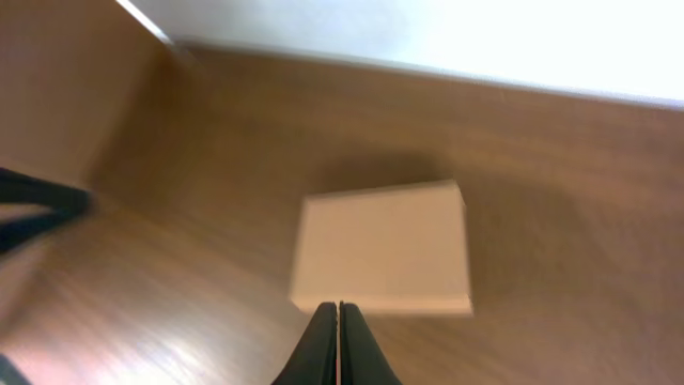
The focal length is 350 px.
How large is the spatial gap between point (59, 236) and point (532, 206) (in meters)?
0.982

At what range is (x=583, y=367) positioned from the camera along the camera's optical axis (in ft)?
1.279

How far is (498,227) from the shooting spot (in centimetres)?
47.2

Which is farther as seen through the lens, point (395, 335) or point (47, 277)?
point (47, 277)

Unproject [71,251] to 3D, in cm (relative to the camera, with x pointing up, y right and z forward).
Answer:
(-13.5, -60.2, 77.1)

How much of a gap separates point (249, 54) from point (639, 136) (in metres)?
0.724

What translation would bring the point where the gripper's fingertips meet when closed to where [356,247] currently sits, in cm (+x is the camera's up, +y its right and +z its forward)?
(-3.4, 2.2, 33.0)

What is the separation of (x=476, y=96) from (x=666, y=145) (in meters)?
0.246

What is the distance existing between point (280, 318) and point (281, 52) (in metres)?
0.534

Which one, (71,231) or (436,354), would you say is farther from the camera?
(71,231)

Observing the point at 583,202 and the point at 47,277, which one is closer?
the point at 583,202

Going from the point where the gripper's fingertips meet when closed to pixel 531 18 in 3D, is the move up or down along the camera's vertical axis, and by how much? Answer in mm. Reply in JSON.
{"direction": "up", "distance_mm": 242}

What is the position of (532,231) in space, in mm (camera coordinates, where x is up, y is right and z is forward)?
(-53, 256, 455)

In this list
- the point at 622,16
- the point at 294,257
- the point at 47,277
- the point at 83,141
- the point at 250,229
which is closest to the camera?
the point at 622,16

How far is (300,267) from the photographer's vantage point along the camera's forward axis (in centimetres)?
43.2

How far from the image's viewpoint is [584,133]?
47.4cm

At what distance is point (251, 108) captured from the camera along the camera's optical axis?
720 mm

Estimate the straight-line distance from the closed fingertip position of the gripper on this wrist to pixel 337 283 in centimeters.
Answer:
32.5

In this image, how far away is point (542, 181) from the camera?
1.552 feet

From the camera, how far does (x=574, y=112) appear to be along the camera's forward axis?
48.8cm

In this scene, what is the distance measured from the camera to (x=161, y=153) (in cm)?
77.2

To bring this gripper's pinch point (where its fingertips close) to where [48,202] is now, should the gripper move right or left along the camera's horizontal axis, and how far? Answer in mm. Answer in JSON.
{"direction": "left", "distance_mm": 177}

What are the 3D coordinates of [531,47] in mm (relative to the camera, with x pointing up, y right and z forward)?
(189, 253, 452)

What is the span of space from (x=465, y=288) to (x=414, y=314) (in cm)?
13.0

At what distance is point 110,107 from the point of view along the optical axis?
85.3 centimetres

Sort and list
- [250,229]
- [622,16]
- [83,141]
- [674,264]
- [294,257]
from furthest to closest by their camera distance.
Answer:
1. [83,141]
2. [250,229]
3. [294,257]
4. [674,264]
5. [622,16]

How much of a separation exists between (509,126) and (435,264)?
10.40 inches
